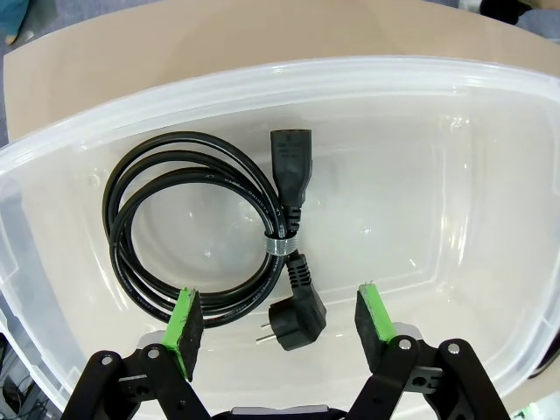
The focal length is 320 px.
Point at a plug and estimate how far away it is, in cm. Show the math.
Position in the image: (292, 164)
Opposite edges: (290, 129), (294, 232)
Apparent span = sqrt((294 - 290)^2 + (232 - 129)^2) = 103 px
Physical span ≈ 6.1 cm
Distance = focal length * physical span / apparent span = 320 * 6.1 / 103 = 19.0 cm
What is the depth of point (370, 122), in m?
0.19
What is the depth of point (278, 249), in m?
0.19
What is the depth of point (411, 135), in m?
0.20
